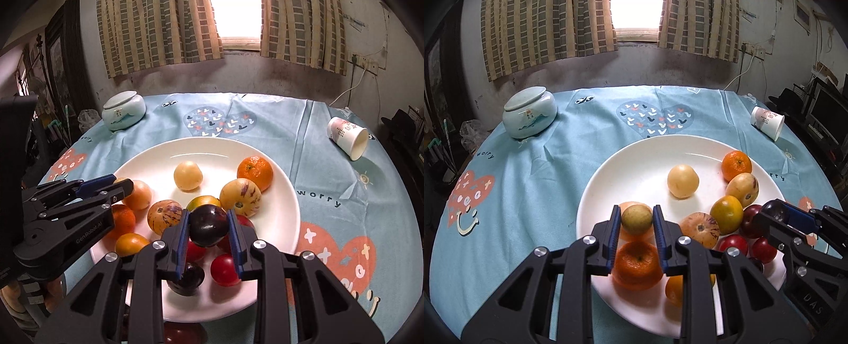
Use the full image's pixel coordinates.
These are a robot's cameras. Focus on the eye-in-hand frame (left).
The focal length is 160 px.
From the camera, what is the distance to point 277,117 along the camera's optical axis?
1.145ft

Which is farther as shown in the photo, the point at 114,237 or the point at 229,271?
the point at 114,237

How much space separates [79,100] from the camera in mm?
1040

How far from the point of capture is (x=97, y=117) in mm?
887

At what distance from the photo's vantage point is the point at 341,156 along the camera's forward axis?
240mm

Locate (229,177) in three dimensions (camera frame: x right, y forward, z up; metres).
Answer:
(0.028, 0.233, -0.007)

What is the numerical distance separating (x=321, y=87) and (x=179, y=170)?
37.83 inches

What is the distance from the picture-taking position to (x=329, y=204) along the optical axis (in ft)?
0.58

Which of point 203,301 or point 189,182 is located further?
point 189,182

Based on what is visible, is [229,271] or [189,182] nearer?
[229,271]

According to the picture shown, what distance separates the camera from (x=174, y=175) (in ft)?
0.70

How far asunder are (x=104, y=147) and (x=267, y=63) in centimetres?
87.5

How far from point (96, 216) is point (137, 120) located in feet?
1.30

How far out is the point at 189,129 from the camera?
1.113 ft

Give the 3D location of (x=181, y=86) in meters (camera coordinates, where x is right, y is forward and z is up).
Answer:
(-0.190, 0.959, 0.568)

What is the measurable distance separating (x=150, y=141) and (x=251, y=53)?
78.3cm

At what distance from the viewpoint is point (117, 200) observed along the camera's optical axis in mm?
138

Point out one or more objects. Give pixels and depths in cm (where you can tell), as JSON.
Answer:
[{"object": "dark fruit", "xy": [182, 332]}, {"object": "red plums", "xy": [224, 268], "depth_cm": 11.9}, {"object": "large white plate", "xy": [278, 211], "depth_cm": 17.5}, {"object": "pale green lidded jar", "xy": [124, 110], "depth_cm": 36.7}, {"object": "dark purple plum", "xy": [208, 228], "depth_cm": 9.8}, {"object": "paper cup", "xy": [348, 138]}]
